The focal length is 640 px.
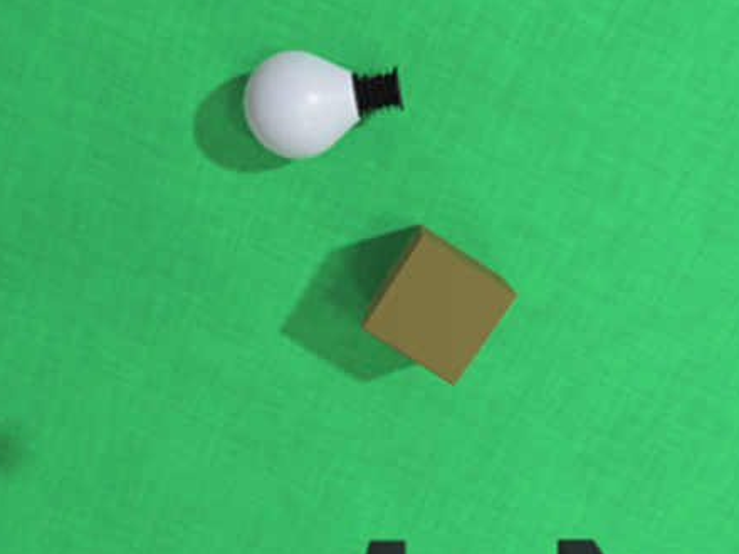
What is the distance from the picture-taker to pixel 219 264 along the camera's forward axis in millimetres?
274

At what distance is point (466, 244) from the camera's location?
266mm

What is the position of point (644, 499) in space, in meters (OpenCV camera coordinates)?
(0.124, 0.101, 0.280)

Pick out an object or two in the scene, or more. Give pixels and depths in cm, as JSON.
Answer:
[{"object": "block", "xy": [437, 306], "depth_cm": 22.9}, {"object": "bulb", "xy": [311, 101], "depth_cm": 22.5}]

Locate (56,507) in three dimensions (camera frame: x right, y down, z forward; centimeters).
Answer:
(-14.5, 10.7, 29.8)

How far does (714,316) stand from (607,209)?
0.066m

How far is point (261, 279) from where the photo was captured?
274 mm

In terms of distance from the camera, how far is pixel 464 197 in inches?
10.34

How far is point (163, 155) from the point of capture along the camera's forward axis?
26.8cm

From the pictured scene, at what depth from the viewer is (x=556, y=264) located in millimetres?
265

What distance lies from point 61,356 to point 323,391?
11.6 centimetres

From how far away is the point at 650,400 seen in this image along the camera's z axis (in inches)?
10.71

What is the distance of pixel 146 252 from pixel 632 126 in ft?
0.676

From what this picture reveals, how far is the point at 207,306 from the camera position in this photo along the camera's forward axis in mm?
277
